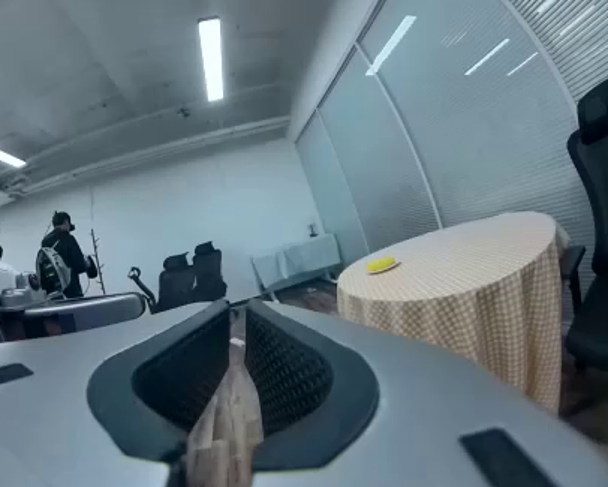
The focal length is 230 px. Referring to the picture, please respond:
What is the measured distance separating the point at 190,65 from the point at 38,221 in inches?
161.89

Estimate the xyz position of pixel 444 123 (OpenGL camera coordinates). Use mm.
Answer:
(979, 728, -1355)

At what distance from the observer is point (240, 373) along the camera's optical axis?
1.806 metres

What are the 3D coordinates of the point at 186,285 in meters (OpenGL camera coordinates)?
(-1.053, -0.428, -1.941)

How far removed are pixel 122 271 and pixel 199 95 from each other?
10.898ft

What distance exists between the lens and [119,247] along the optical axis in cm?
296.8

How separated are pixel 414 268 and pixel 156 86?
12.724 feet

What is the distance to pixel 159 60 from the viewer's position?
6.593 ft

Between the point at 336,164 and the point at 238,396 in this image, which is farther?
the point at 336,164

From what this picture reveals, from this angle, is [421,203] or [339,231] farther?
[339,231]

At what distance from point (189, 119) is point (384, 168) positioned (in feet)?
10.565

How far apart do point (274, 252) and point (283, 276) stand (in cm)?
35.0

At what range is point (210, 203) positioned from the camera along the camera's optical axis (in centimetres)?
344.0

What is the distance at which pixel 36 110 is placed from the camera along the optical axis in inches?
59.47

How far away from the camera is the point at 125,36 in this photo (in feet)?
4.630

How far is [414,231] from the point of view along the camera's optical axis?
201.2 cm

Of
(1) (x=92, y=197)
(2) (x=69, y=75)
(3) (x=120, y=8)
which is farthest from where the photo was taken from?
(1) (x=92, y=197)

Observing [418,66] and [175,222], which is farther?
[175,222]

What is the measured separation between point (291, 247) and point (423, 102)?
2368 millimetres

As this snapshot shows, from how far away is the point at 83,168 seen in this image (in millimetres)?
2300

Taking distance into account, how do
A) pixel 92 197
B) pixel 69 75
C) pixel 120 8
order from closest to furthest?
pixel 120 8 < pixel 69 75 < pixel 92 197

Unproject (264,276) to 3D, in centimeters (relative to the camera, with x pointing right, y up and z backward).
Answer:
(-52.8, -46.1, -315.0)

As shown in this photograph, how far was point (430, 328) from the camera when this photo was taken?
682mm
